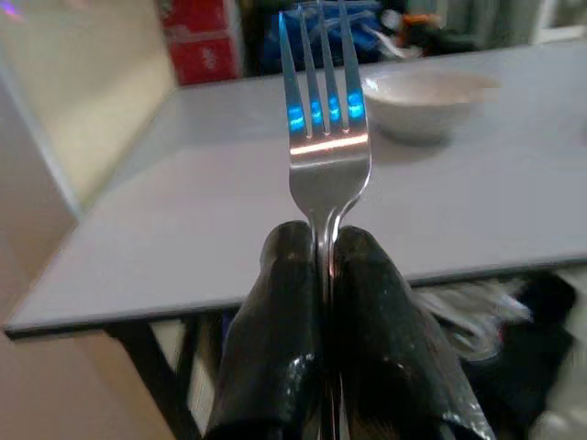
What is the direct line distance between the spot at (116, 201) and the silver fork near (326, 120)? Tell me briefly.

34.8cm

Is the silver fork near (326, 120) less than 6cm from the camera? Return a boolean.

false

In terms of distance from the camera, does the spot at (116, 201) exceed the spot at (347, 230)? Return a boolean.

true

